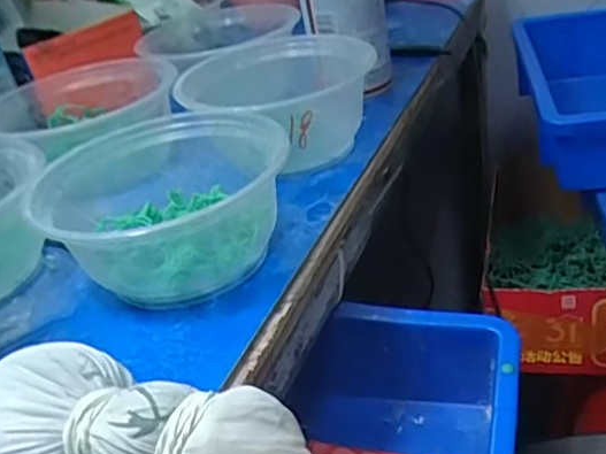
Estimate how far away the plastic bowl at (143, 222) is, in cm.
37.6
